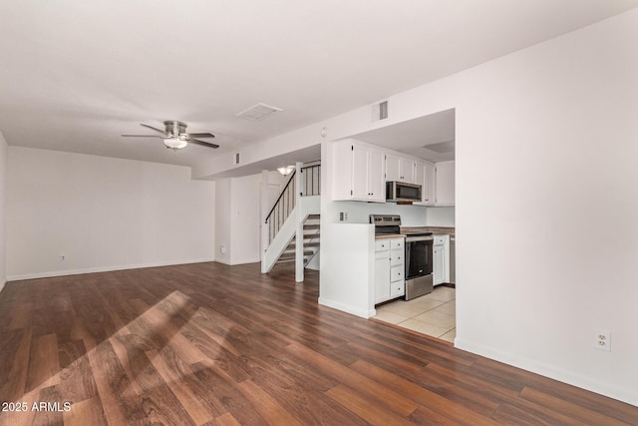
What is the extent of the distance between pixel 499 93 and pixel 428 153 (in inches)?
102

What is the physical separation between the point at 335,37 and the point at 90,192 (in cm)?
694

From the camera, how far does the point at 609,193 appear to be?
2160mm

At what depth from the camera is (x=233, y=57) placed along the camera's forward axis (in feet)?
8.86

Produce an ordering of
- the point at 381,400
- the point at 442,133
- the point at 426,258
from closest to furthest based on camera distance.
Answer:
the point at 381,400 < the point at 442,133 < the point at 426,258

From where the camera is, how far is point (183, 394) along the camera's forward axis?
83.6 inches

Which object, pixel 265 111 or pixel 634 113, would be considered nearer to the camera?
pixel 634 113

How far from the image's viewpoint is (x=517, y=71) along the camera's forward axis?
2.59 metres

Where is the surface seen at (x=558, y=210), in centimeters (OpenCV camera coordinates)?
(187, -2, 236)

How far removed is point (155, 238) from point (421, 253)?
6.43 meters

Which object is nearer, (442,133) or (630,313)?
(630,313)

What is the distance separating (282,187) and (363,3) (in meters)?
7.27

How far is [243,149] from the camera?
6133mm

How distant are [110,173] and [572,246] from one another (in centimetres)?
838

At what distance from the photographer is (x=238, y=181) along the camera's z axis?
8148 mm

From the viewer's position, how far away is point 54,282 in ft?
19.1

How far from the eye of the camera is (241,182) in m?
8.23

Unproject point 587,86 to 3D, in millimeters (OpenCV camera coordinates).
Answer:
(2002, -943, 2260)

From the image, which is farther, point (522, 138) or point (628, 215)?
point (522, 138)

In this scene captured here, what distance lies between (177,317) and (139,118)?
279 centimetres

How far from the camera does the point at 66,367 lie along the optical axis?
252cm

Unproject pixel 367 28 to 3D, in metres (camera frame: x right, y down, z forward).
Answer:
(0.37, -1.39, 2.29)

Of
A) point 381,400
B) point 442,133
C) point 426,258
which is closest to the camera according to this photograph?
point 381,400
